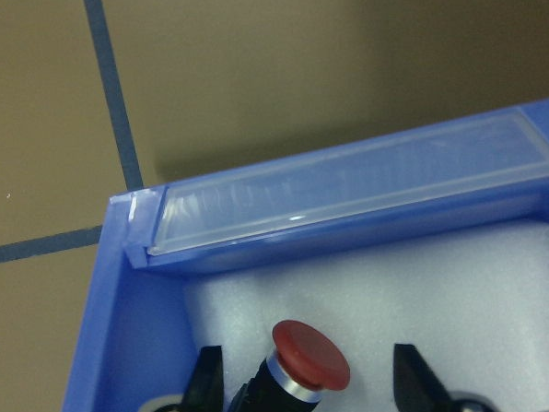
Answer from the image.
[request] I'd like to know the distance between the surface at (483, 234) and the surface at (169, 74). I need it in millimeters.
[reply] They're about 176 mm apart.
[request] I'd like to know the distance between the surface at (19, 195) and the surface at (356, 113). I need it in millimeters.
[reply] They're about 196 mm apart.
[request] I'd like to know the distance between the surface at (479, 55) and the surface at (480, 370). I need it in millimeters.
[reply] They're about 152 mm apart.
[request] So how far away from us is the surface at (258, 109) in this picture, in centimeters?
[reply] 22.5 cm.
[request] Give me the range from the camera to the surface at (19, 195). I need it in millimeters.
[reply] Somewhere near 247 mm.
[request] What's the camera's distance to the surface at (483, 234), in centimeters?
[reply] It's about 19.4 cm away.
